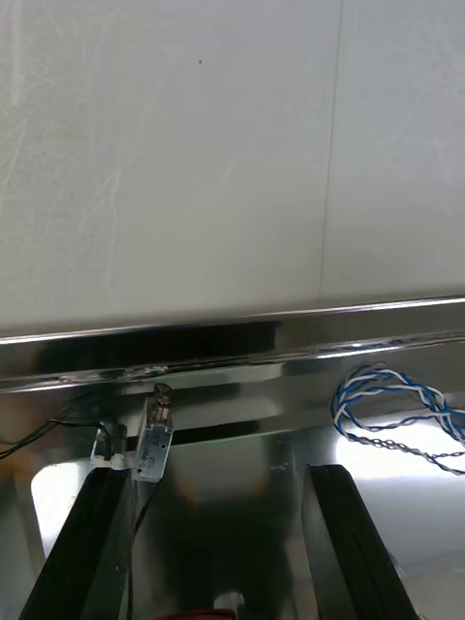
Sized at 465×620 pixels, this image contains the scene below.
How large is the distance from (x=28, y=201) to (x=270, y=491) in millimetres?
143

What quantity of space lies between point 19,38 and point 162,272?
0.255 ft

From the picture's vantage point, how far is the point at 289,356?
0.145m

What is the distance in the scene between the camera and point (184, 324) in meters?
0.135

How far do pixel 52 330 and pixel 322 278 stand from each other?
0.316 ft

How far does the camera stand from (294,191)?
0.430 feet

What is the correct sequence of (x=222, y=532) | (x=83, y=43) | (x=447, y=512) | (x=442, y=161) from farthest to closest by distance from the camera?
1. (x=447, y=512)
2. (x=222, y=532)
3. (x=442, y=161)
4. (x=83, y=43)

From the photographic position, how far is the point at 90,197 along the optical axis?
12.0 centimetres

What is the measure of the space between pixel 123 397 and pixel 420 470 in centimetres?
13.7

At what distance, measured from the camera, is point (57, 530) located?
14.4 centimetres

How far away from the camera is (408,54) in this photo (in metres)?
0.127

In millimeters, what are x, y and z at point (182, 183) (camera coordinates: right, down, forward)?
(-13, -38, 124)

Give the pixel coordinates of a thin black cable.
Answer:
[44, 431]

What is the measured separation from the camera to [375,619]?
6.4 cm

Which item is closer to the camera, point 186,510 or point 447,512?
point 186,510

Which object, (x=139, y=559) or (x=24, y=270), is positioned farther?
(x=139, y=559)

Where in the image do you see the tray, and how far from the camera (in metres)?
(233, 334), 0.139 metres

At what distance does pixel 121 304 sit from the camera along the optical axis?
129 millimetres

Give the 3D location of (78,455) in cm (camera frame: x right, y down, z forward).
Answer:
(-5.3, 5.7, 13.8)
